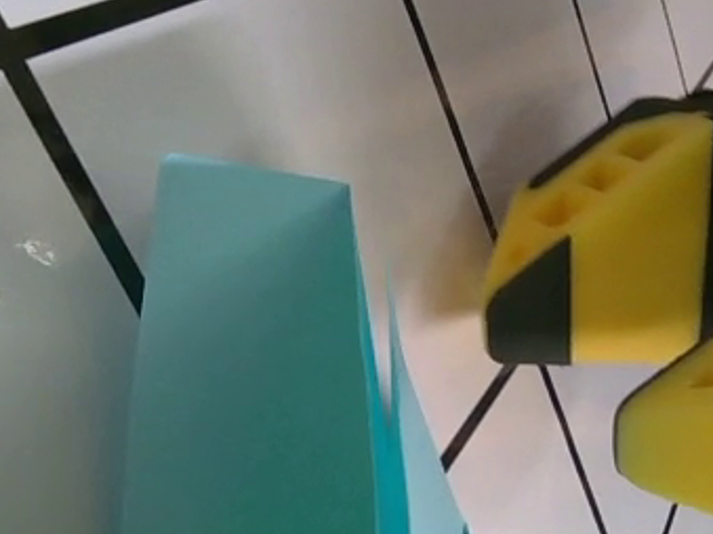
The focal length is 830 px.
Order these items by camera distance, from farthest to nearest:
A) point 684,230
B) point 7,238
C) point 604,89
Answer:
1. point 604,89
2. point 684,230
3. point 7,238

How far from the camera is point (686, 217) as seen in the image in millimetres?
174

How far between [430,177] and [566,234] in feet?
0.114

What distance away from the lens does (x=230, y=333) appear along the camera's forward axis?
0.111 metres

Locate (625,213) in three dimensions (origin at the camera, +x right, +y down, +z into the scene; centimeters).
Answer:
(5.4, -1.1, 16.6)

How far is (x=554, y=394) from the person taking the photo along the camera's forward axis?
8.48 inches

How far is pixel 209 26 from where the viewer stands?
138 millimetres

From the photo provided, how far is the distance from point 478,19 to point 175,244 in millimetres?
127

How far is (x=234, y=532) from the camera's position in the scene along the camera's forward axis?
0.104 metres

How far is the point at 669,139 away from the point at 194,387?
0.379 feet

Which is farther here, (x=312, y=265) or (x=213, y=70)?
(x=213, y=70)

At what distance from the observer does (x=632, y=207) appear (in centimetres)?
16.7

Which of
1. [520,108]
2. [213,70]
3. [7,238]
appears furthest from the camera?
[520,108]

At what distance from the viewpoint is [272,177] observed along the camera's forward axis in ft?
0.385

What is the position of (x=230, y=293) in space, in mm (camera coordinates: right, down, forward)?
(-17, 4, 112)

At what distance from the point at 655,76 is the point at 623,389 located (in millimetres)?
137

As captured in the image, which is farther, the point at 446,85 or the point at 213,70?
the point at 446,85

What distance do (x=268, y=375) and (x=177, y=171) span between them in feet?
0.109

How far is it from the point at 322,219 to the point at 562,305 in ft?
0.233

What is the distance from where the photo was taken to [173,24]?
13.1 cm

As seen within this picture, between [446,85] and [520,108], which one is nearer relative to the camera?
[446,85]

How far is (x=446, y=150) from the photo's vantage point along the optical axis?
0.191 meters

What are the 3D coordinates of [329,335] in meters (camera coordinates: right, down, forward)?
(-0.004, 0.009, 0.110)
